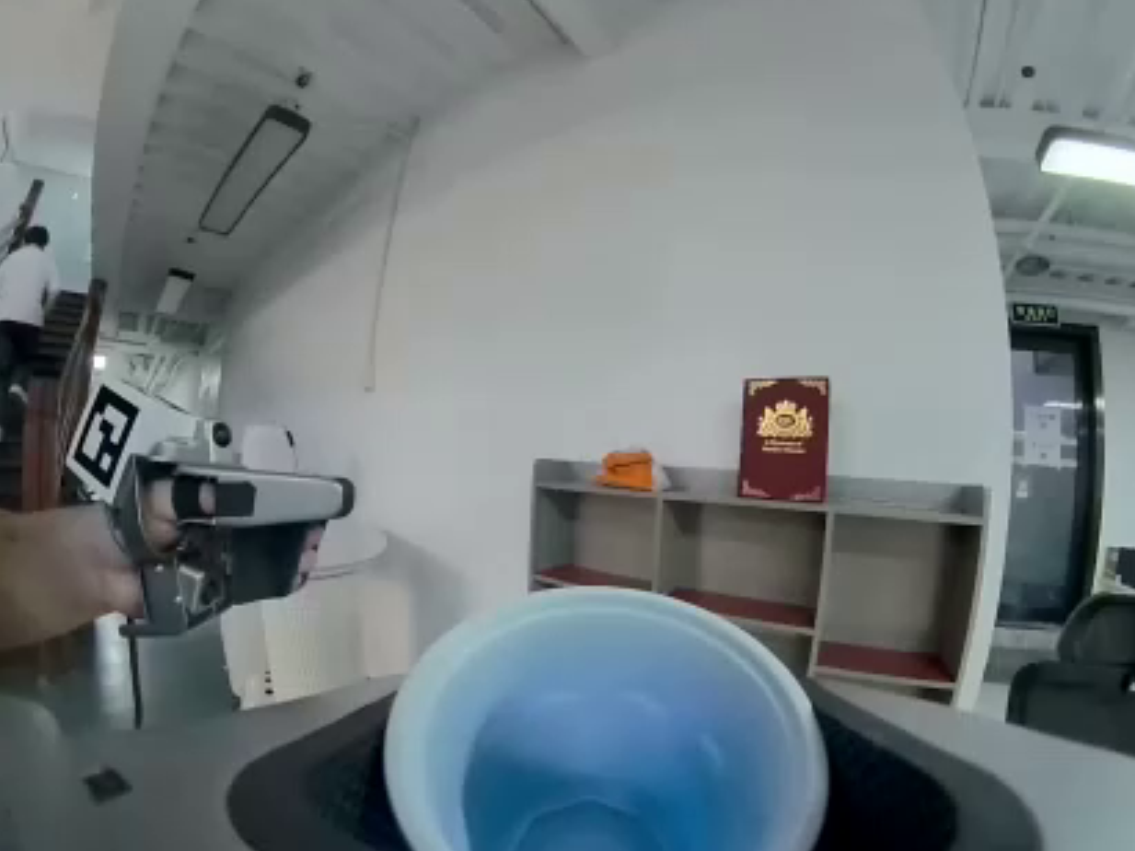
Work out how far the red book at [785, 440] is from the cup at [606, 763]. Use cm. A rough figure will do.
About 70 centimetres.

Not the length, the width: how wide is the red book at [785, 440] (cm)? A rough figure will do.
About 16 centimetres.

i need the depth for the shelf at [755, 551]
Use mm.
About 843 millimetres.

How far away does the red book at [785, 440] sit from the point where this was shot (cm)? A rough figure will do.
About 72 centimetres.

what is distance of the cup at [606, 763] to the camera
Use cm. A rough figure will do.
About 10 centimetres.

